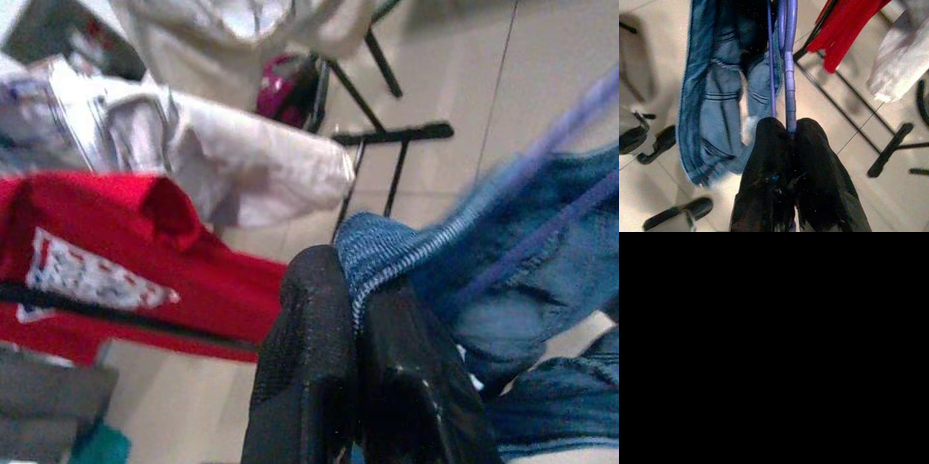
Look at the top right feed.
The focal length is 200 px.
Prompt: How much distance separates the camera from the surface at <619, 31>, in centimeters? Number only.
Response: 83.9

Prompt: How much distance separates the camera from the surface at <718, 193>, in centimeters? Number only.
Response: 71.0

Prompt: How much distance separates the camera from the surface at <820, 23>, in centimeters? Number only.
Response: 71.4

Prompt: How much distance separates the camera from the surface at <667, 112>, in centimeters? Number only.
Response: 74.1

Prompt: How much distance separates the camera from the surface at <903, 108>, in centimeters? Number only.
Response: 98.8

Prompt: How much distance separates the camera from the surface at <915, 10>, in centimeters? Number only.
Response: 47.2

